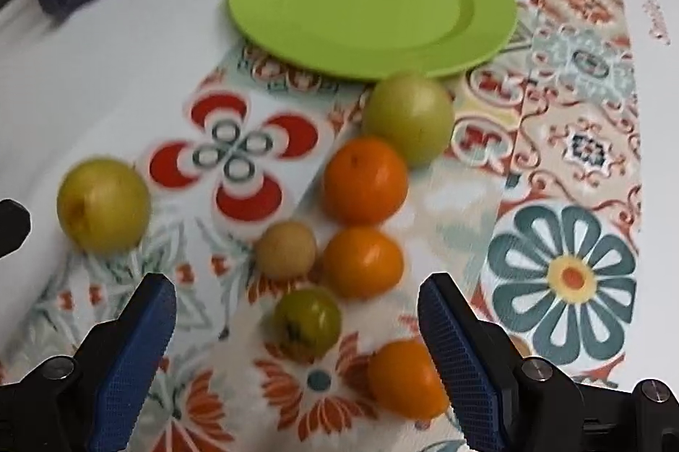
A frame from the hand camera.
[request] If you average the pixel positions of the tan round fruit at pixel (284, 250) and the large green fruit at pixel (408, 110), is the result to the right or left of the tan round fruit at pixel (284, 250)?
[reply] right
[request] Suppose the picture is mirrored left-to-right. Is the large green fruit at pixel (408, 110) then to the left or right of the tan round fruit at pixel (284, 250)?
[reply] left
